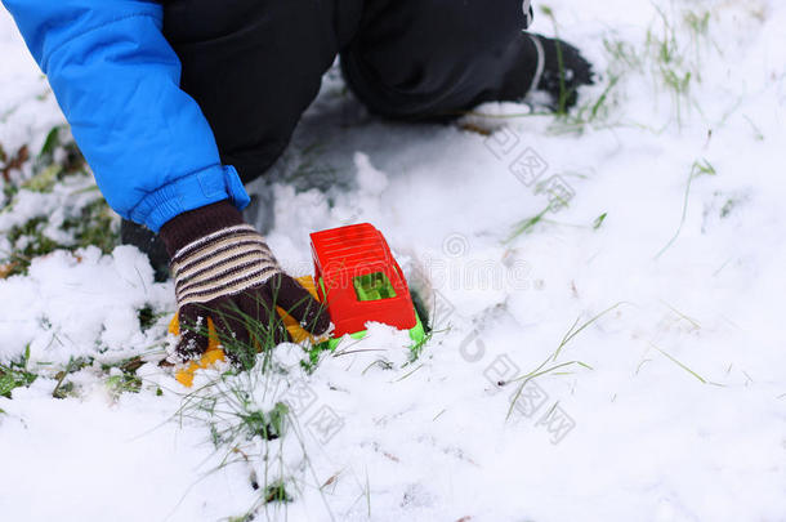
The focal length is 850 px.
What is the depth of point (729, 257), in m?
0.718
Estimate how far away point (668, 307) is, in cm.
69.5
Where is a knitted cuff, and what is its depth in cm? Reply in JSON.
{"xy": [199, 224], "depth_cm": 66.6}
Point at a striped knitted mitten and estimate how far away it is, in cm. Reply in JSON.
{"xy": [232, 285], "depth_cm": 64.8}
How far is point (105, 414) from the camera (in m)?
0.619
